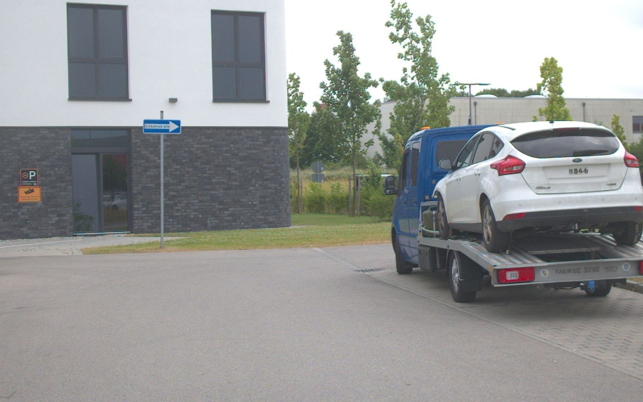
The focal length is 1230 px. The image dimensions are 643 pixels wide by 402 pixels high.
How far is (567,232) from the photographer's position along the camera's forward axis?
13481 mm

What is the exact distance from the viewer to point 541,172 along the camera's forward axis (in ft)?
43.9

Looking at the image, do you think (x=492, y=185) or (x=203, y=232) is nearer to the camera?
(x=492, y=185)

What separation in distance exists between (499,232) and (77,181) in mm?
20445

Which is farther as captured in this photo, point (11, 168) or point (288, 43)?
point (288, 43)

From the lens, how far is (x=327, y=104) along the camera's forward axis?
1785 inches

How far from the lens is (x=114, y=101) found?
3297 centimetres

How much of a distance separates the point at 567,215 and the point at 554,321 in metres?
1.15

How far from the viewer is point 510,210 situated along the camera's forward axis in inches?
533

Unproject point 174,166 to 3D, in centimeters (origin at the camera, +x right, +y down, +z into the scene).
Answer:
(-401, -93, 3375)

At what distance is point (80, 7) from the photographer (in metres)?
32.7

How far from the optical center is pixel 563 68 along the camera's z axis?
158ft

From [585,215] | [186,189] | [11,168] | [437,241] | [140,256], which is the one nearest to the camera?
[585,215]

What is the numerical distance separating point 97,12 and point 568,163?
2217 cm

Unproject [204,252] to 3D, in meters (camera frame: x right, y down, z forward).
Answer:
(-2.43, 1.06, 25.58)

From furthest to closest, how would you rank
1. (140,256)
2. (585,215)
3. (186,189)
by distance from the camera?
(186,189)
(140,256)
(585,215)

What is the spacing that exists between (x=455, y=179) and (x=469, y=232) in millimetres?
1724

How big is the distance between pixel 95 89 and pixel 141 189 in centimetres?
295

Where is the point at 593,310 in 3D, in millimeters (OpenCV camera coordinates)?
(3105, 1241, 14114)

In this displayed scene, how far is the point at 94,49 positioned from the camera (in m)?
33.3

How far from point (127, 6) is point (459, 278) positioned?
64.9 ft

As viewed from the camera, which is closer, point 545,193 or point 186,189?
point 545,193

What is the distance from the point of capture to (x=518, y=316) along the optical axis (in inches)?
550
